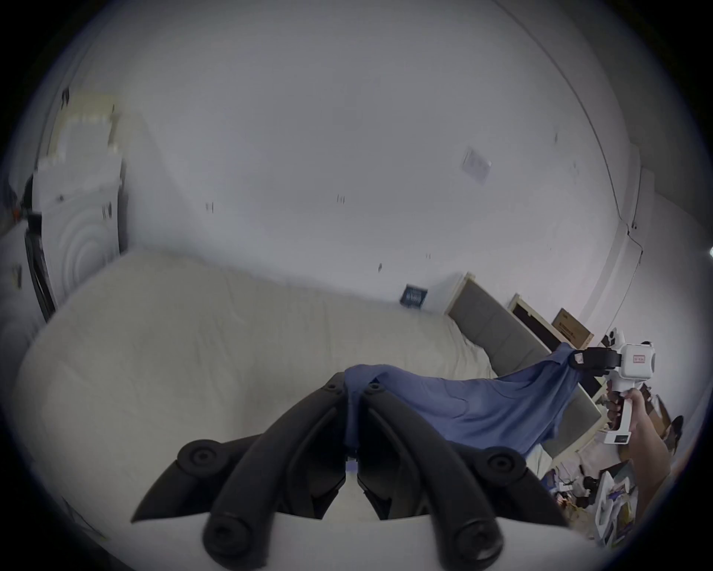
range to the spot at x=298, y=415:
7.0 cm
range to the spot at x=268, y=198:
89.3 cm
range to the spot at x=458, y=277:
135.9 cm
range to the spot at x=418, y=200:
104.5 cm
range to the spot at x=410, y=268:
124.3 cm
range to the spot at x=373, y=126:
81.9 cm
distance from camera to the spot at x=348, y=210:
100.5 cm
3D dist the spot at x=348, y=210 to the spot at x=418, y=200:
38.6 cm
